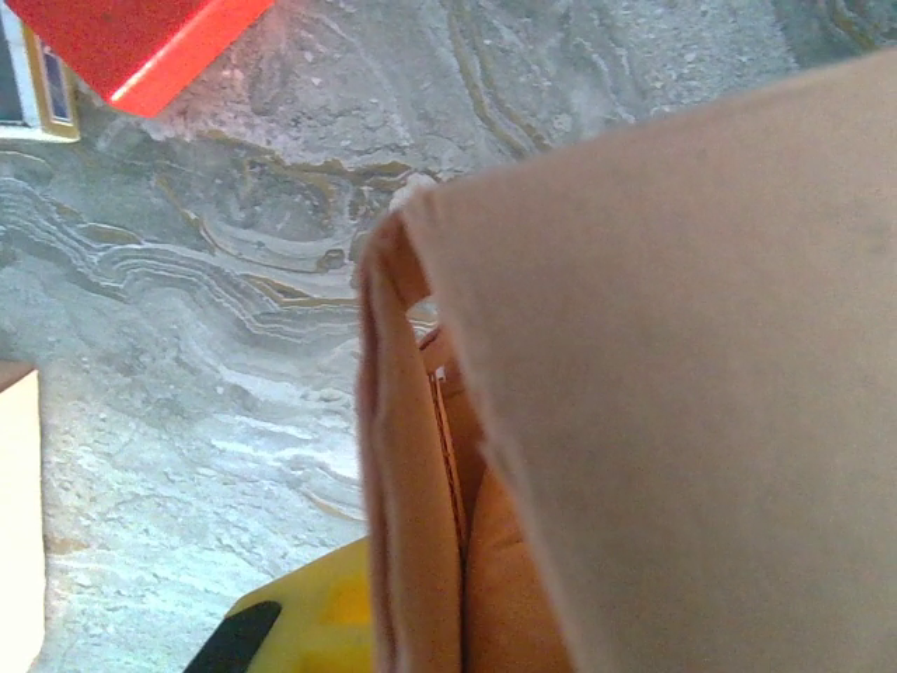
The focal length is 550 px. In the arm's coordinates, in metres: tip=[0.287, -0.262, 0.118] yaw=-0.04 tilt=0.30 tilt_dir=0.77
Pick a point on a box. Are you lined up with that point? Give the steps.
Box: pixel (35, 80)
Going straight down, the gripper lands at: (401, 371)
Offset right in the image ~ -0.091 m
Offset up in the image ~ 0.087 m
Image right, in the arm's axes = (cos(yaw), sin(yaw)) = (cos(-0.04), sin(-0.04)) = (0.999, -0.040)
Image up, in the arm's axes = (-sin(yaw), cos(yaw)) = (0.040, 0.999)
Move = offset right * image right + offset up * image up = -0.091 * (0.999, -0.040) + 0.087 * (0.040, 0.999) = (-0.087, 0.091) m
Goal = tip + move = (0.287, -0.262) + (-0.087, 0.091) = (0.200, -0.171) m
Length of the move = sqrt((-0.087)**2 + 0.091**2) = 0.126 m
Lined up (within 0.02 m)? 0.126 >= 0.02, so no
